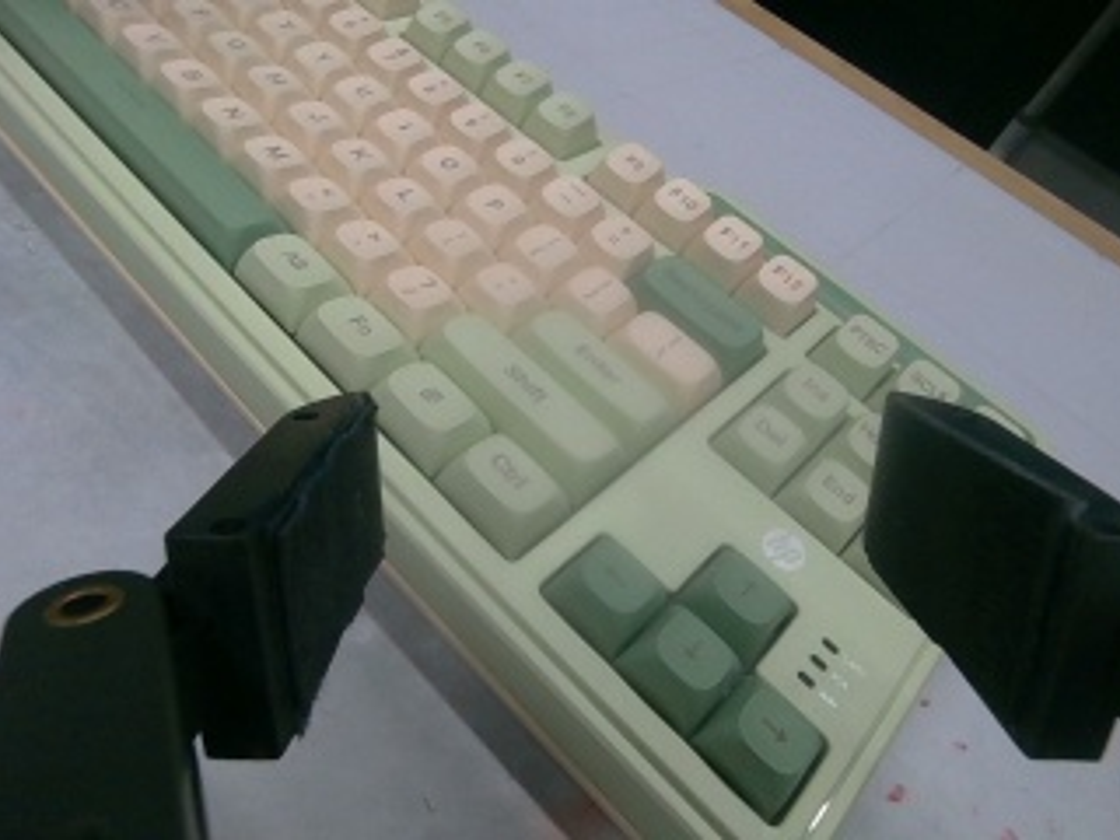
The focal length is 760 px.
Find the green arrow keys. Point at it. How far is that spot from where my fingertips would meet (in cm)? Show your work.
Where the fingertips would meet: at (625, 464), depth ~ 11.2 cm
Green arrow keys: at (691, 649), depth ~ 13.7 cm
Ahead = object depth - fingertip depth = 13.7 - 11.2 = 2.5 cm
Right of the fingertips ~ 1.4 cm
Down from the fingertips ~ 3.5 cm
Straight-line distance = sqrt(ahead**2 + right**2 + down**2) = sqrt(2.5**2 + 1.4**2 + 3.5**2) = 4.5 cm
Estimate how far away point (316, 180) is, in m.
0.189
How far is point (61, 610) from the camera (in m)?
0.067
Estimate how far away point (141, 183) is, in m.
0.183
